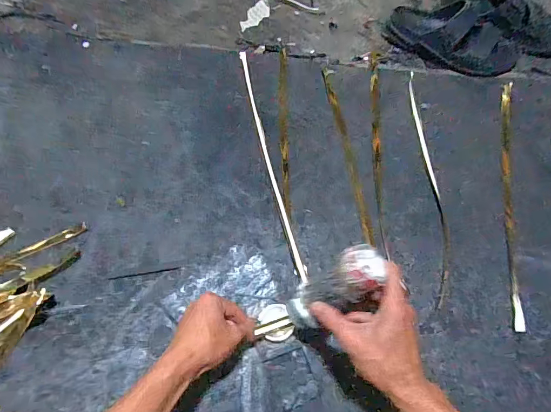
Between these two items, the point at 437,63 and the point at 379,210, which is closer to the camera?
the point at 379,210

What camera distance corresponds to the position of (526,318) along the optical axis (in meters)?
0.54

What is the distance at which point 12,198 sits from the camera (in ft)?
1.87

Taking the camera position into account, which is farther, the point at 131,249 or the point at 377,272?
the point at 131,249

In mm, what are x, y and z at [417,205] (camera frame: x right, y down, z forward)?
(239, 0, 624)

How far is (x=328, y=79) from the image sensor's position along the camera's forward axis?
2.367 feet

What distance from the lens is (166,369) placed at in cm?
35.9

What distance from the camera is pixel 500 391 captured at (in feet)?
1.68

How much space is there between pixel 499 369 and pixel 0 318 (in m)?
0.69

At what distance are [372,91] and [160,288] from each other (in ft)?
1.71

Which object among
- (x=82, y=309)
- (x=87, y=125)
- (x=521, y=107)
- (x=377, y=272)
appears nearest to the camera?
(x=377, y=272)

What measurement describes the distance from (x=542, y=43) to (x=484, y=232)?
1.487 feet

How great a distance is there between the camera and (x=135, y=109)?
648mm

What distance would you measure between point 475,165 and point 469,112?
0.354 feet

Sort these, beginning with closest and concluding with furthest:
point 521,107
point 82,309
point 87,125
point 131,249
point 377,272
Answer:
point 377,272 < point 82,309 < point 131,249 < point 87,125 < point 521,107

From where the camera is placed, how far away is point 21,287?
1.688 feet

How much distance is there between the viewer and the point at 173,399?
0.36 metres

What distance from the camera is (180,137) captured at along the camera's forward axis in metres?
0.64

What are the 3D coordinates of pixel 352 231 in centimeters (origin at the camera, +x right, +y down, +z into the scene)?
(12.6, 4.1, 60.5)

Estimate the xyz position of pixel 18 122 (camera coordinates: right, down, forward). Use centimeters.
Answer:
(-42.5, -13.9, 61.2)

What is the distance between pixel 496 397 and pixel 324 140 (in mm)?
470

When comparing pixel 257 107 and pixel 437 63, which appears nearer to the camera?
pixel 257 107

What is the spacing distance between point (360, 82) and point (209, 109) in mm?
296
